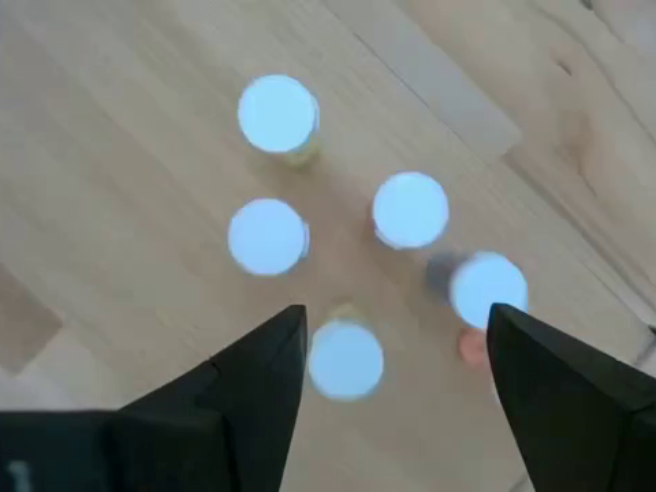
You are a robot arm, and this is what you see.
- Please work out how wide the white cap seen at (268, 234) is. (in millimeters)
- approximately 26mm
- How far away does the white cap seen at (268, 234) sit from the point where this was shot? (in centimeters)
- approximately 15.3cm
